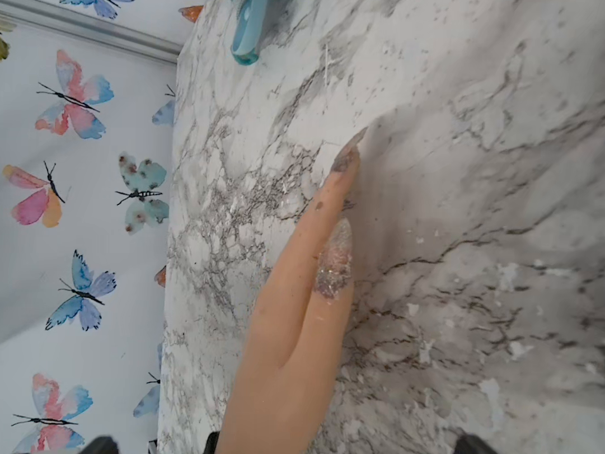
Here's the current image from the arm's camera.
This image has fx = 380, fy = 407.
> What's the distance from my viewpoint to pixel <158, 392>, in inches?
28.9 in
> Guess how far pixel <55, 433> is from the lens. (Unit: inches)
25.2 in
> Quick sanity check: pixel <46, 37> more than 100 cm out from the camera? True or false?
false
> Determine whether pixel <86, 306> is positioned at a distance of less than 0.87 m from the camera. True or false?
true
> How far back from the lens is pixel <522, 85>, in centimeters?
15.2 cm
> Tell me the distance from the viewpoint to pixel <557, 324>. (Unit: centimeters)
13.4 cm
